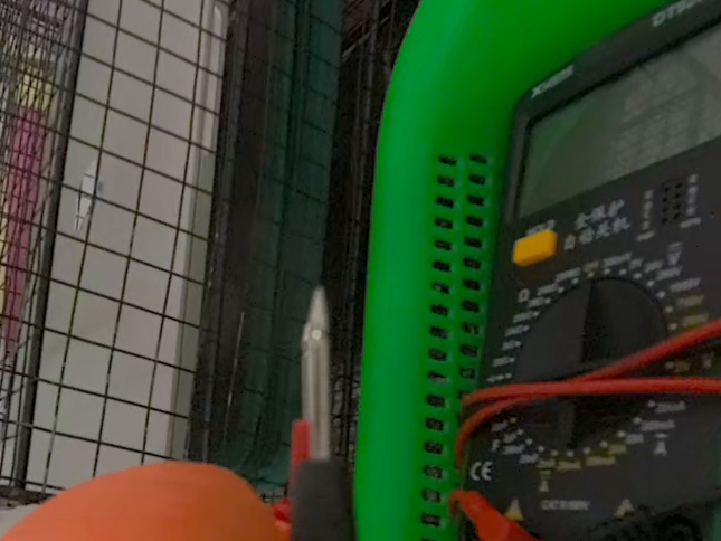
Prompt: how far behind the spot at pixel <126, 264>, depth-wise, is the basket wall located at <459, 142> (millimeters)? Roughly is fine.
Response: 69 millimetres

Prompt: How much farther away does the spot at pixel <253, 116> sit than the spot at pixel <565, 416> (millimeters)? Roughly is fine.
Response: 106 millimetres

Prompt: Is the spot at pixel <673, 233> nearer the camera than the spot at pixel <9, 486> is? Return a boolean.
Response: False

Prompt: Straight-line distance, the basket wall located at <459, 142> to the spot at pixel <253, 116> (millimeters)? Roughly is fine.
Response: 85 millimetres

Prompt: How far from the camera would you say the spot at pixel <105, 121> is (millimeters)? Roughly is fine.
Response: 228 millimetres

Prompt: Give me the range from the camera to the spot at pixel <461, 65>. In millimeters, please. Roughly is fine.
Response: 287 millimetres

